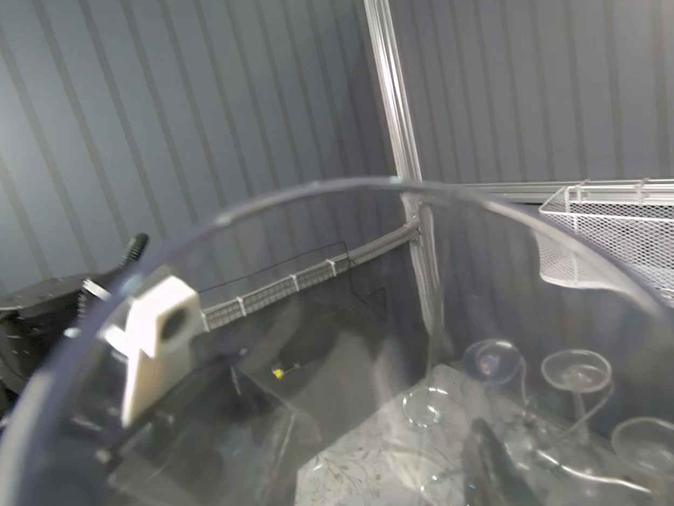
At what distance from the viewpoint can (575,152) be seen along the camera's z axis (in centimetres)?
55.1

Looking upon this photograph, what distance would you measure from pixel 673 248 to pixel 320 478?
1.646 ft

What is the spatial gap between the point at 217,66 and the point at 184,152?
169mm

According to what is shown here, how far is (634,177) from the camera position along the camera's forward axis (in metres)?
0.484

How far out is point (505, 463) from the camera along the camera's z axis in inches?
14.62

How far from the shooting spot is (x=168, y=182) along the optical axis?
70.0cm

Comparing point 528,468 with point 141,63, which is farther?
point 141,63

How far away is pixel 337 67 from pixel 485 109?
1.155ft

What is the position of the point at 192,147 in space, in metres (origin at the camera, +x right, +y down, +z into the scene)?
(-0.264, -0.188, 0.707)

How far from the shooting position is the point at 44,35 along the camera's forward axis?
0.596m

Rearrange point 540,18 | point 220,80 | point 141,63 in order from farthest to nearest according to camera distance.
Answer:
point 220,80
point 141,63
point 540,18

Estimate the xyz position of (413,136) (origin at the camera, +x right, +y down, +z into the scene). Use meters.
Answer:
(0.199, -0.282, 0.895)

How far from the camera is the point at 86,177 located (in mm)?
648

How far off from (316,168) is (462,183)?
13.26 inches

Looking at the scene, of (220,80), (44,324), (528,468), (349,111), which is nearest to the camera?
(44,324)

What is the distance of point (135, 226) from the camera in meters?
0.688

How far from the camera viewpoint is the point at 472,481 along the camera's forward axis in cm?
8.2

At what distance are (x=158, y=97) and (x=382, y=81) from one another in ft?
1.603

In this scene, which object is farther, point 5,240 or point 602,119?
point 5,240

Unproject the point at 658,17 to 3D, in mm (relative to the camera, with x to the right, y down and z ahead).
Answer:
(415, -285, 400)

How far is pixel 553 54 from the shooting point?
52.9 centimetres

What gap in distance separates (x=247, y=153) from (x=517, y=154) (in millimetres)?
535

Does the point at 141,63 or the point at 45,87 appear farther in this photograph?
the point at 141,63
